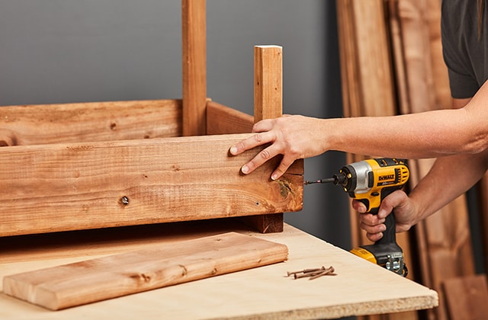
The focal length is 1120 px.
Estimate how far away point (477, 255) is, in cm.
306.7
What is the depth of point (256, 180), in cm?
202.1
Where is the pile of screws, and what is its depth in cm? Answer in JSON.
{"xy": [313, 273], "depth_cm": 180.9}
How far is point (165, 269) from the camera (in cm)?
175.8
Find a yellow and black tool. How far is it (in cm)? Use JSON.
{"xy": [371, 196], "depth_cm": 215.0}
